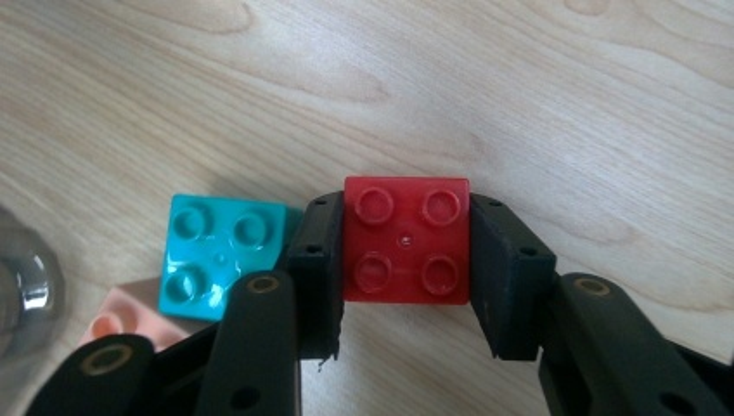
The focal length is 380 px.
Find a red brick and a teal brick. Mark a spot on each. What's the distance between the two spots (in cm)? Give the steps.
Red brick: at (407, 240), depth: about 8.8 cm
Teal brick: at (224, 255), depth: about 9.8 cm
Offset in the image plane: about 4.7 cm
Depth offset = 9.8 - 8.8 = 1.0 cm
Straight-line distance = sqrt(offset in the image plane^2 + depth offset^2) = sqrt(4.7^2 + 1.0^2) = 4.8 cm
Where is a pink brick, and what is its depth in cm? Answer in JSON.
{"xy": [122, 323], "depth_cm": 9.6}
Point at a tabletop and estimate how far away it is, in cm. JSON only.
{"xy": [561, 104], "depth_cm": 11.2}
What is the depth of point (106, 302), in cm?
9.9
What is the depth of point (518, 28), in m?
0.12
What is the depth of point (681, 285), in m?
0.11
